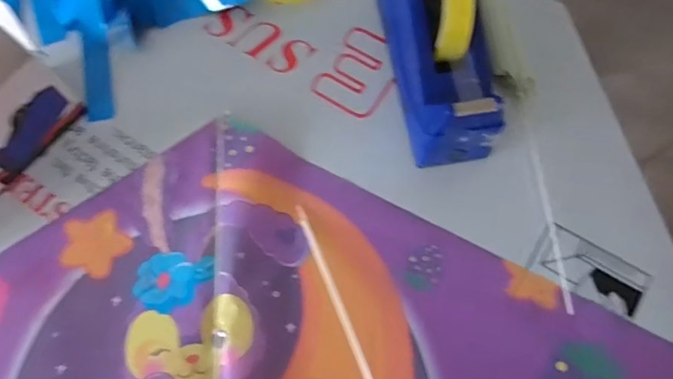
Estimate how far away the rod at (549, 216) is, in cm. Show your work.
Opposite edges: (526, 118), (569, 314)
Physical span ≈ 18.0 cm
Span in the image = √((569 − 526)² + (314 − 118)²) = 201 px
Focal length ≈ 520 px
Depth = focal length × physical span ÷ span in the image = 520 × 18.0 ÷ 201 = 46.6 cm
